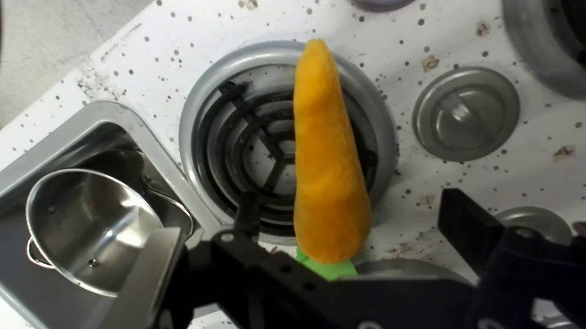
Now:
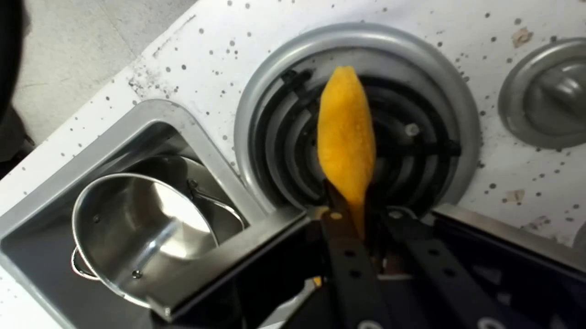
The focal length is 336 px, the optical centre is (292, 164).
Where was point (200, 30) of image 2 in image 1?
[146, 38]
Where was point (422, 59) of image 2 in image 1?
[345, 78]
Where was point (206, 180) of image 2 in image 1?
[157, 177]
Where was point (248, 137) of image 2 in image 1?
[192, 141]
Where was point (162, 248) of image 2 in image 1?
[118, 237]
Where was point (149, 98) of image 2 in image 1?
[99, 99]
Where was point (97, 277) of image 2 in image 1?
[52, 265]
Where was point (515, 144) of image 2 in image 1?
[426, 156]
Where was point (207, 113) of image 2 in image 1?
[154, 116]
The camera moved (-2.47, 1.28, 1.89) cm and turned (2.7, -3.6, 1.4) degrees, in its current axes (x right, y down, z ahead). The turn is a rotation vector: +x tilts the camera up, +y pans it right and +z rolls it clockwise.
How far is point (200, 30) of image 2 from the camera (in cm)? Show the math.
Match in image 1: (146, 38)
Lens distortion: small
With the camera's turn undone = (146, 38) rotated by (-2.7, 3.6, -1.4) degrees = (170, 62)
Disparity in y = 62 - 30 = 32 px
Pixels from centre = 62 - 164 = -102 px
Depth = (focal length * move down - pixels from centre * move ahead) / disparity = (336 * 1.28 - (-102) * 1.89) / 32 = (430.08 - (-192.78)) / 32 = 622.86 / 32 = 19.5 cm
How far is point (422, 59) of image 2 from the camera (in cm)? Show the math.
Match in image 1: (345, 78)
Lens distortion: small
With the camera's turn undone = (345, 78) rotated by (-2.7, 3.6, -1.4) degrees = (364, 92)
Disparity in x = 364 - 422 = -58 px
Pixels from centre = 364 - 292 = 72 px
Depth = (focal length * move right - pixels from centre * move ahead) / disparity = (336 * (-2.47) - 72 * 1.89) / (-58) = (-829.92 - 136.08) / (-58) = -966 / (-58) = 16.7 cm
